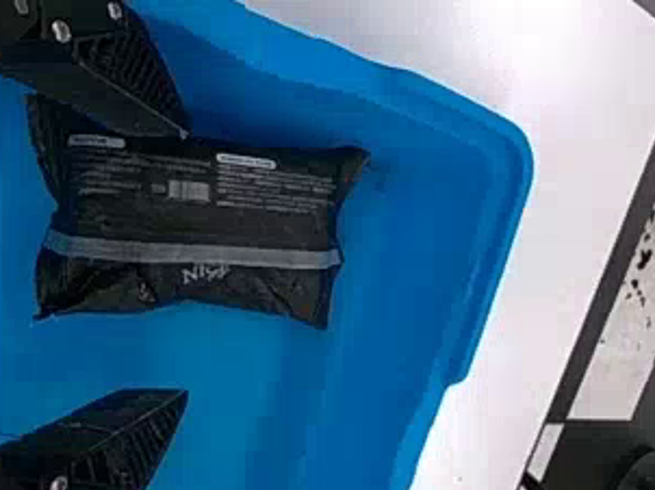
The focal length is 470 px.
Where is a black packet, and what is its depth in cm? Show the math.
Position in the image: (194, 220)
Edges: (57, 209), (341, 256)
Size in the image = √((341 - 57)² + (256 - 209)²) = 288 px
True size ≈ 11.8 cm
Depth = focal length × true size / size in the image = 470 × 11.8 / 288 = 19.3 cm
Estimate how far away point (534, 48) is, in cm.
27.8
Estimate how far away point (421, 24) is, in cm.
24.4
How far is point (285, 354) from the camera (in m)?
0.263
